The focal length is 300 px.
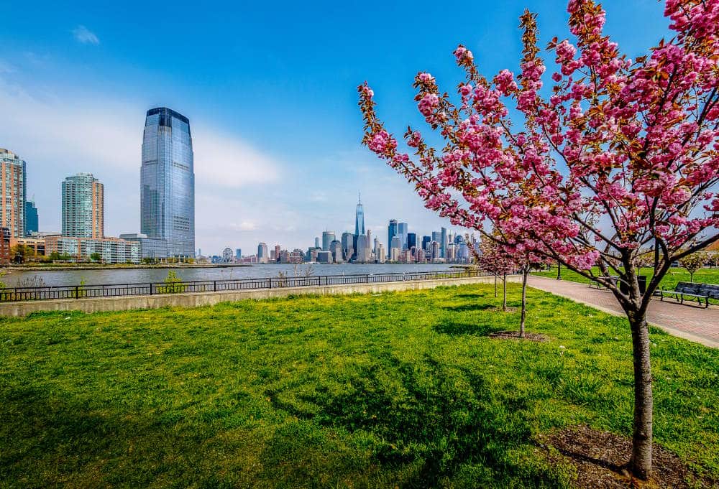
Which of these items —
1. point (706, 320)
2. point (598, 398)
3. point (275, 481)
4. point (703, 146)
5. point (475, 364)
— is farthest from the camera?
point (706, 320)

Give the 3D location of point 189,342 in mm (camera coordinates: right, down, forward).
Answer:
(-5066, 2913, 9062)

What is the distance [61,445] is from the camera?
13.6 feet

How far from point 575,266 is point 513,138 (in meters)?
1.82

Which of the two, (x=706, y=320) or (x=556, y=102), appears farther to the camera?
(x=706, y=320)

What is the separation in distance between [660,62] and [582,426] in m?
4.71

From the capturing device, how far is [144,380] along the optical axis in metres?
6.27

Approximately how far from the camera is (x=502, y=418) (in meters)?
4.68

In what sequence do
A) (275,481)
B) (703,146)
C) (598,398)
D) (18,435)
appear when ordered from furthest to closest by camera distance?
1. (598,398)
2. (18,435)
3. (275,481)
4. (703,146)

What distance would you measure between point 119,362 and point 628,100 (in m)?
10.4

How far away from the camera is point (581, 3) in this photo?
10.6 ft

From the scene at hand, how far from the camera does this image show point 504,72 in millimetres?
3971

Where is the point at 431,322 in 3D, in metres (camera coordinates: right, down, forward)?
(2.60, 2.82, 11.06)

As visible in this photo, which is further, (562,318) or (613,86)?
(562,318)

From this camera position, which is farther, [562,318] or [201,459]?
[562,318]

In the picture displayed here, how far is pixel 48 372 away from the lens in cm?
666

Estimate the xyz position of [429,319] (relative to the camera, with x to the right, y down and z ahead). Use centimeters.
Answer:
(263, 284, 1143)

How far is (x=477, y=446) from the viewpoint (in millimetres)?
4039

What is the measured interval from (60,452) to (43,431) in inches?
31.8

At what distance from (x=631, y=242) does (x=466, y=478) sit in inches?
128

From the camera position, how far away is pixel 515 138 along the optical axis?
160 inches

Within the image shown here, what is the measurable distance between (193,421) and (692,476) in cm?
649

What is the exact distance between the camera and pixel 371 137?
4.26 m
